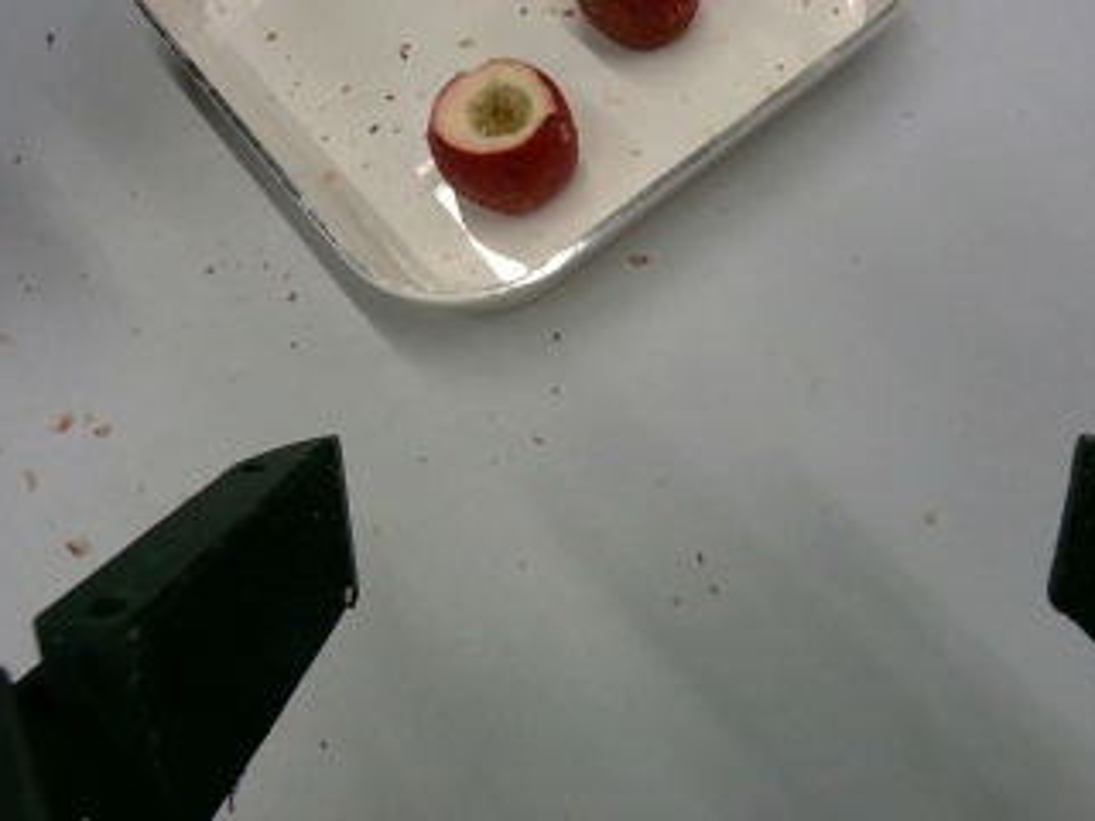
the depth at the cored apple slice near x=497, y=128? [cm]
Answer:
15.0
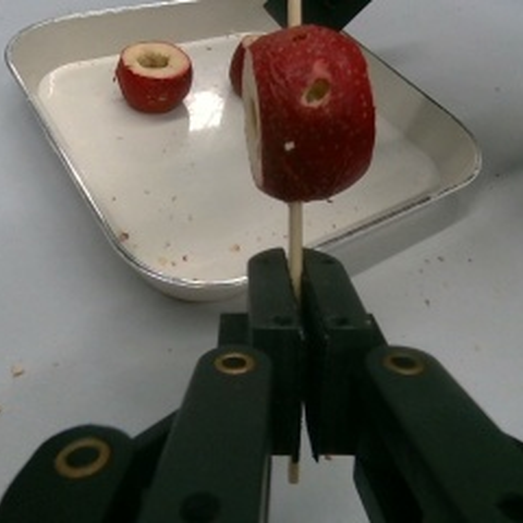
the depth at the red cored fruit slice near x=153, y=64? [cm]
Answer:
19.2
